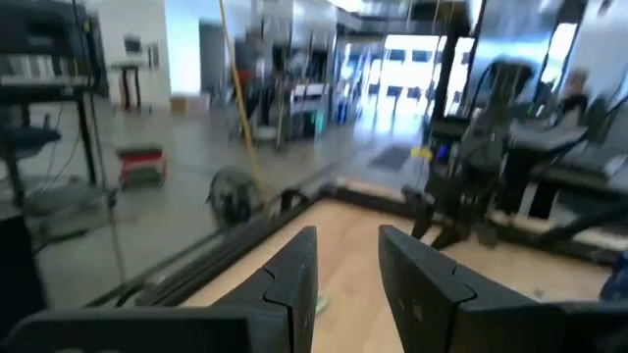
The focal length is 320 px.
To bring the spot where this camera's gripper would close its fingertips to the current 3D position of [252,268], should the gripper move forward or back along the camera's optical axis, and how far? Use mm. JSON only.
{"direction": "forward", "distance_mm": 428}

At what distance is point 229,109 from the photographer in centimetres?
613.3

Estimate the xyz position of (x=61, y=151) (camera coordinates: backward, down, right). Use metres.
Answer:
(-3.076, -0.277, -2.500)

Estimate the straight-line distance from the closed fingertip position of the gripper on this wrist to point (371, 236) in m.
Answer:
0.577

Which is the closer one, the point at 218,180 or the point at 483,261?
the point at 483,261

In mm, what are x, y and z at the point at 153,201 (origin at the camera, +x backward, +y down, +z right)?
(-2781, 192, -1434)

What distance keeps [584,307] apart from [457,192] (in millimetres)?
519

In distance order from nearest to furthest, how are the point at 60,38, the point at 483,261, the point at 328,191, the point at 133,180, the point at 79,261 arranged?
1. the point at 483,261
2. the point at 328,191
3. the point at 79,261
4. the point at 60,38
5. the point at 133,180

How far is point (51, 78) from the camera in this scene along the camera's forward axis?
224.2 cm

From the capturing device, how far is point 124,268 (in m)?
1.895

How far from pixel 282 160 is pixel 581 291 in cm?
387.4

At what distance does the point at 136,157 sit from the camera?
3041 mm

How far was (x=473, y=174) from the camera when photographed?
0.503 meters

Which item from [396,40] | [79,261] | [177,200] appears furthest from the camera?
[396,40]

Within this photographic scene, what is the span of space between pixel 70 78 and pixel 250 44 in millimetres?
2796

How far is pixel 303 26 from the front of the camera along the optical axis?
4.708m

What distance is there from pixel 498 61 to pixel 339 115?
475.0cm

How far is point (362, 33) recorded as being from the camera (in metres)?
4.851

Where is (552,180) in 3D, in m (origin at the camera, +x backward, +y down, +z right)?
(-0.986, 0.004, 0.741)

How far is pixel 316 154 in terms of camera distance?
4700mm

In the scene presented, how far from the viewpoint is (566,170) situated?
1013 mm

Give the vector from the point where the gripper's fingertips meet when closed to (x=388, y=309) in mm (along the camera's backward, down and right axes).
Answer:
(-353, 171, 94)

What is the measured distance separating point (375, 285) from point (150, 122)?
5.833 metres

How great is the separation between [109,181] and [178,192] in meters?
0.733

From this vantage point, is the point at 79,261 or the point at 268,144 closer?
the point at 79,261

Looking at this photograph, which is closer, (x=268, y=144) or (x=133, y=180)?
(x=133, y=180)

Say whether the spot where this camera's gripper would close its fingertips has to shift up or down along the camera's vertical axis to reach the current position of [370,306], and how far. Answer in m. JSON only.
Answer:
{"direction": "down", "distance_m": 0.168}
